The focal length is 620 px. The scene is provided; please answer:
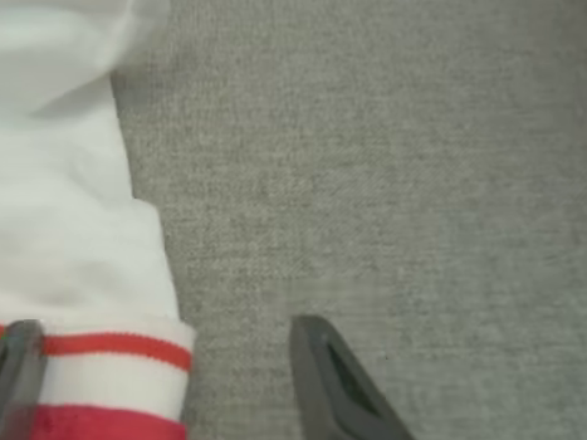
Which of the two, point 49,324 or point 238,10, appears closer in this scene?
point 49,324

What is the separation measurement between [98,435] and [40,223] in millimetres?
43

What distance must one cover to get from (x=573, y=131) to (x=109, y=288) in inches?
4.36

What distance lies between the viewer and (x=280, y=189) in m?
0.137

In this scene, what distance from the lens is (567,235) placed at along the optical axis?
138mm

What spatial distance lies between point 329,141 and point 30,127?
0.221ft

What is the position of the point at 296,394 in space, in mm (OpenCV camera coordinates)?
(1, 28, 100)

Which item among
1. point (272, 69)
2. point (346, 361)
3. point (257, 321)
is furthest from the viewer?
point (272, 69)

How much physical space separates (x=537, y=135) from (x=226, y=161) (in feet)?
0.227

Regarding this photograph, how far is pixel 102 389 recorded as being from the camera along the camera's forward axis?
0.096m

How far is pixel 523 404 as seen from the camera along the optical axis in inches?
4.44

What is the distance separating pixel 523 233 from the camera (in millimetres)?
137

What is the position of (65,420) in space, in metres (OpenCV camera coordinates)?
(-0.035, 0.032, 0.093)

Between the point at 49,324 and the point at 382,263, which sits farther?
the point at 382,263

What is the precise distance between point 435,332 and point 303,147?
0.167ft

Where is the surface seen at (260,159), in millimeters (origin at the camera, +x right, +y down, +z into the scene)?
(-7, -13, 143)

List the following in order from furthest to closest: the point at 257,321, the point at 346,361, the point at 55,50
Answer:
the point at 55,50 > the point at 257,321 > the point at 346,361

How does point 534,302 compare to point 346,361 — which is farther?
point 534,302

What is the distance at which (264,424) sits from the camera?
10.4 centimetres

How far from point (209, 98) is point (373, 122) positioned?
3.9 centimetres

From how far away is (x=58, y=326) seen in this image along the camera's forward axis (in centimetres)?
10.3

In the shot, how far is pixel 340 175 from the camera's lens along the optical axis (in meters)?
0.142

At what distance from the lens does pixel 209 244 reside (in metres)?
0.126
